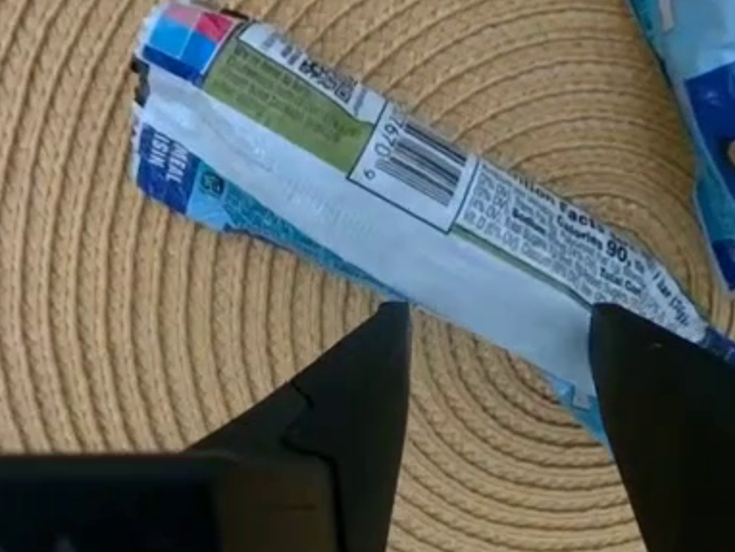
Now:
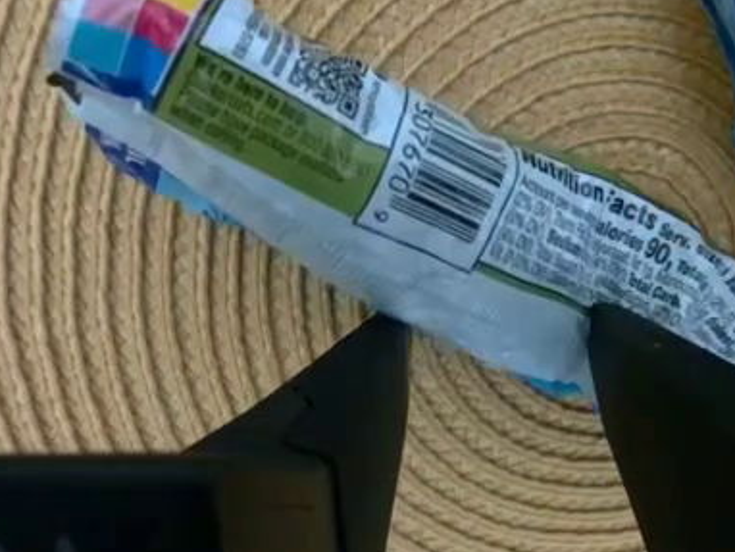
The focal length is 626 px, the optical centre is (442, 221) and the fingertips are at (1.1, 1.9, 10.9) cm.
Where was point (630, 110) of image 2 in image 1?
[603, 171]
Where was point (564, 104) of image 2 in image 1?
[547, 165]
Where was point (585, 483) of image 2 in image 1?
[554, 487]
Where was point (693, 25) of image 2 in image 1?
[659, 101]
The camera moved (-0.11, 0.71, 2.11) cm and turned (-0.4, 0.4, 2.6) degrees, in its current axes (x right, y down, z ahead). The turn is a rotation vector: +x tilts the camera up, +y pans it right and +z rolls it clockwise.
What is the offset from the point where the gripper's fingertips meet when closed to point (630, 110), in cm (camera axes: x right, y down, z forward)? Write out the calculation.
Same point in image 1: (603, 171)
Lens distortion: small
Corrected for the turn = (603, 171) rotated by (0.4, -0.4, -2.6) degrees = (596, 160)
Shift in y = 160 - 110 = 50 px
Pixels from centre = 160 - 221 = -61 px
Depth = (focal length · move down - pixels from centre · move ahead) / shift = (626 · 0.71 - (-61) · 2.11) / 50 = (444.46 - (-128.71)) / 50 = 573.17 / 50 = 11.5 cm
Right of the camera = (x - centre x) · depth / focal length = (630 - 442) · 11.5 / 626 = 3.5 cm
Down from the camera = (y - centre y) · depth / focal length = (110 - 221) · 11.5 / 626 = -2.0 cm
Offset = (right, down, depth) - fingertips = (3.5, -2.0, 11.5) - (1.1, 1.9, 10.9) = (2.4, -3.9, 0.6) cm
Is that point where the fingertips would close? no
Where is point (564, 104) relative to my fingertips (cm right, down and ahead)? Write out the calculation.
Same point in image 1: (547, 165)
Lens distortion: small
Corrected for the turn = (547, 165) rotated by (0.4, -0.4, -2.6) degrees = (540, 156)
Shift in y = 156 - 104 = 52 px
Pixels from centre = 156 - 221 = -65 px
Depth = (focal length · move down - pixels from centre · move ahead) / shift = (626 · 0.71 - (-65) · 2.11) / 52 = (444.46 - (-137.15)) / 52 = 581.61 / 52 = 11.2 cm
Right of the camera = (x - centre x) · depth / focal length = (564 - 442) · 11.2 / 626 = 2.2 cm
Down from the camera = (y - centre y) · depth / focal length = (104 - 221) · 11.2 / 626 = -2.1 cm
Offset = (right, down, depth) - fingertips = (2.2, -2.1, 11.2) - (1.1, 1.9, 10.9) = (1.1, -4.0, 0.3) cm
Is that point where the fingertips would close? no
